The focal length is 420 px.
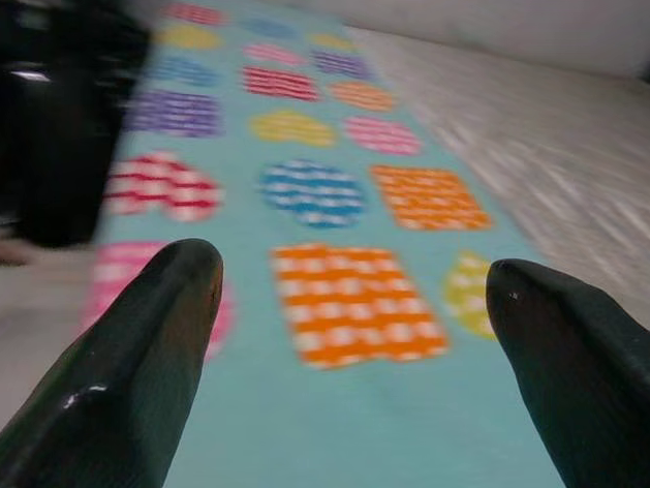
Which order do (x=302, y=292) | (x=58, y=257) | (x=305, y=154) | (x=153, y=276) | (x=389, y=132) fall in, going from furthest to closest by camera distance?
(x=58, y=257) → (x=389, y=132) → (x=305, y=154) → (x=302, y=292) → (x=153, y=276)

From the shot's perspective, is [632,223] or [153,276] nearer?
[153,276]

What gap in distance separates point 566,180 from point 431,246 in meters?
0.40

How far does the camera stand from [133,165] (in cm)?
46.3

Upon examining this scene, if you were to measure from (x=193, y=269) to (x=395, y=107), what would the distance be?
0.78 meters

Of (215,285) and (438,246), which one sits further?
(438,246)

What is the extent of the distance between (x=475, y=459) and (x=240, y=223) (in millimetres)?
294

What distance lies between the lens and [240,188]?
1.586 feet

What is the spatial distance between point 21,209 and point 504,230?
0.89 metres

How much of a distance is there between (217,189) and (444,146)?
425mm

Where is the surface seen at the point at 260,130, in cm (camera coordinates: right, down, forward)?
(-9.2, -16.3, 60.6)

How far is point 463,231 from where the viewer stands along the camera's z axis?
517mm

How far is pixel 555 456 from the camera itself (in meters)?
0.07

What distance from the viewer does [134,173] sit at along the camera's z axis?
45.3 centimetres

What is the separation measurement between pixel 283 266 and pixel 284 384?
124 mm

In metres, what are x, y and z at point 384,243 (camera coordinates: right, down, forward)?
(0.066, -0.001, 0.462)

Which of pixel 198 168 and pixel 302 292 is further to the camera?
pixel 198 168

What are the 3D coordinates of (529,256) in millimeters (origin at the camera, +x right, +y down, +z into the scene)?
(246, 15, 503)

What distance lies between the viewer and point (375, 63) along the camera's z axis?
1019 millimetres

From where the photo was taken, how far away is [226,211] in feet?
1.46

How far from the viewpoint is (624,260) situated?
1.831ft

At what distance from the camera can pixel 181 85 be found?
0.67 m

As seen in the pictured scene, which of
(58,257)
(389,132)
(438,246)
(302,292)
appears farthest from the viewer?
(58,257)
